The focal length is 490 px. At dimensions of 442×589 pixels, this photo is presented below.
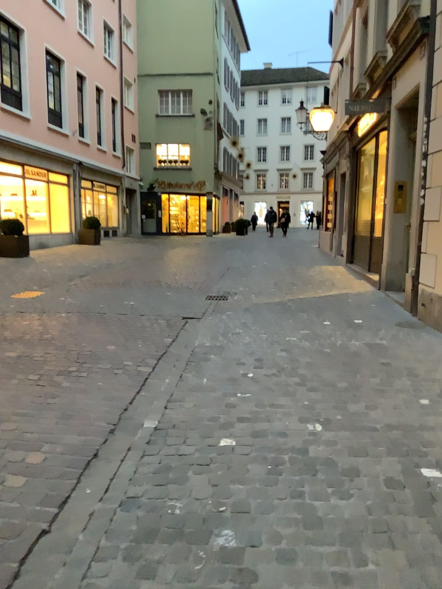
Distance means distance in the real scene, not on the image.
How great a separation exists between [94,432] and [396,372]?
230 centimetres

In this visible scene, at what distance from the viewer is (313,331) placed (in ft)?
16.4

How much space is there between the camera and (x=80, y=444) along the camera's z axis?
2.64 meters

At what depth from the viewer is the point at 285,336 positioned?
4.84m

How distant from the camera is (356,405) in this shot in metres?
3.16

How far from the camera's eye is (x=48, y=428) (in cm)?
280

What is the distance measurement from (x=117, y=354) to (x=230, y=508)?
2342 millimetres

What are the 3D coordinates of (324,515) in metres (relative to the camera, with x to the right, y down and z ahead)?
(0.44, 0.95, 2.03)

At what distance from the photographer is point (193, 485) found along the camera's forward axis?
2260 mm

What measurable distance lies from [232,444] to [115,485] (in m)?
0.69

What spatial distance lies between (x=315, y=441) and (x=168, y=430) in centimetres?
84

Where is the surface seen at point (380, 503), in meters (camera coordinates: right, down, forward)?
(0.69, 0.93, 2.10)

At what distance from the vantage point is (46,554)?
1.82 meters

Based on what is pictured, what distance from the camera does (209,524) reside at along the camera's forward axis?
198cm

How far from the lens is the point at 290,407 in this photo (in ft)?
10.3

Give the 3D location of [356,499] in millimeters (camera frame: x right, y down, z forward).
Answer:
(602, 930, 2137)

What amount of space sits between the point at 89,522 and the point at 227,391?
1.57m
